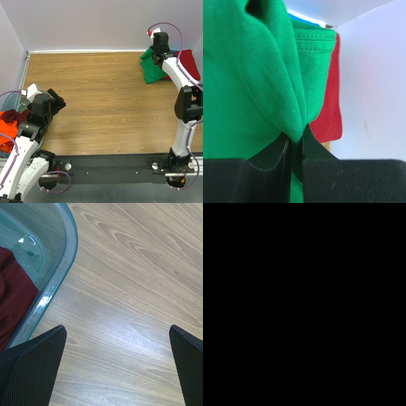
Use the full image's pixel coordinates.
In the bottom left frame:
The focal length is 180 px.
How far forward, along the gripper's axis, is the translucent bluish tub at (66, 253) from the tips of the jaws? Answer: 11.6 cm
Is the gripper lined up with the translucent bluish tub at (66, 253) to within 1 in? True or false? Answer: false
